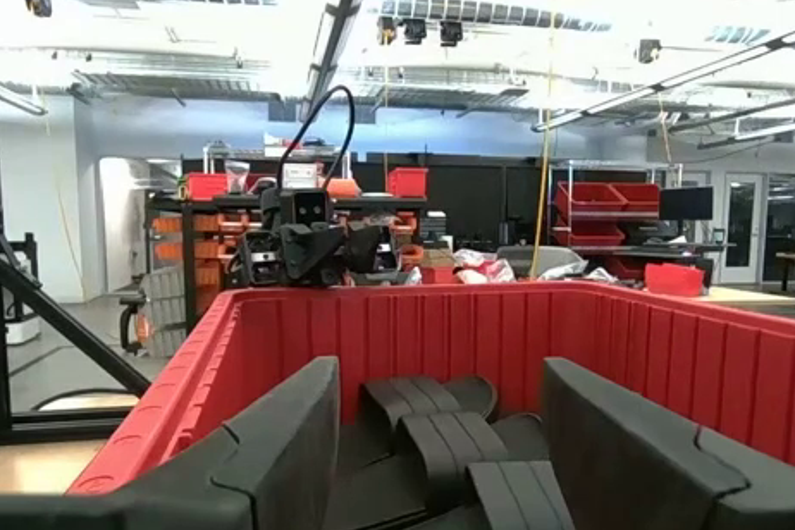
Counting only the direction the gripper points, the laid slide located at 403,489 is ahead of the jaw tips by 267 mm.
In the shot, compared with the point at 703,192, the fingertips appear lower.
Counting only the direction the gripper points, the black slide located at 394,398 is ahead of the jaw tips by 372 mm.
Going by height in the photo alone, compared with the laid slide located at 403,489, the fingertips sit higher.
